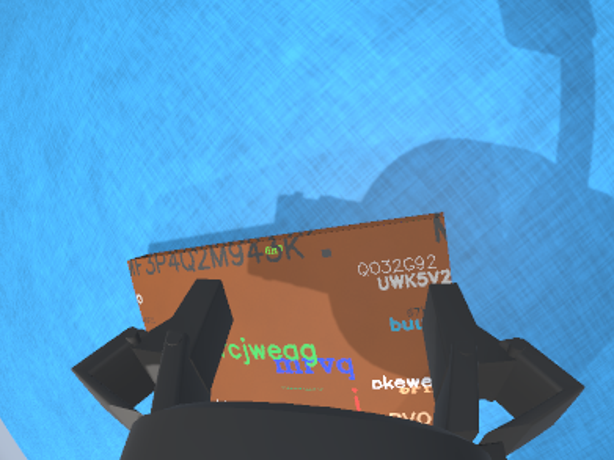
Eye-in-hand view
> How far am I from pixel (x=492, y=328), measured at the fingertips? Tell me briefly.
roughly 82 millimeters
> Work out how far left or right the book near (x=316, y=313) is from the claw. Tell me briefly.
Approximately 6 millimeters to the left.
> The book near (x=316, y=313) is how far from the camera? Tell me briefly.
The camera is 149 millimeters from the book near (x=316, y=313).
